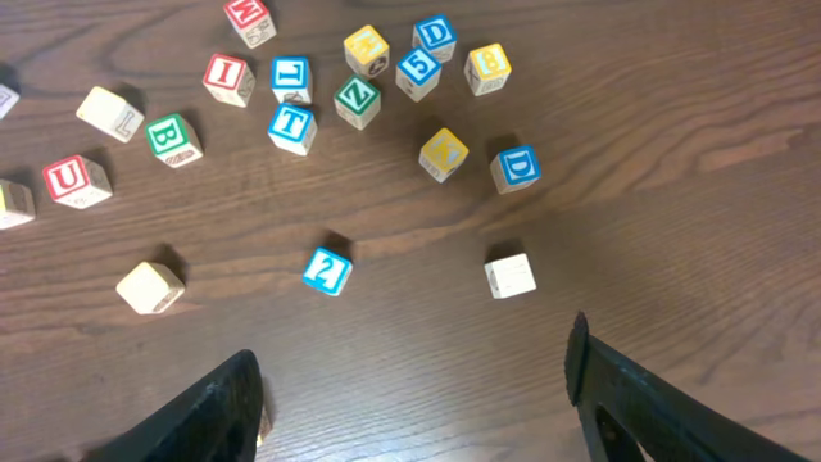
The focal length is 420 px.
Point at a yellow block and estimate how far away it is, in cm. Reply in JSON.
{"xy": [366, 44], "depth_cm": 36.6}
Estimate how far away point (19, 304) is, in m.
0.341
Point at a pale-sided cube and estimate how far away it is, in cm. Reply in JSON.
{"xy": [75, 177], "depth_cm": 33.1}
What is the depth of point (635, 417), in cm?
7.0
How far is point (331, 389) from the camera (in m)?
0.342
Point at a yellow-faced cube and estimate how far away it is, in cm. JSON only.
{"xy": [443, 154], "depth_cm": 35.1}
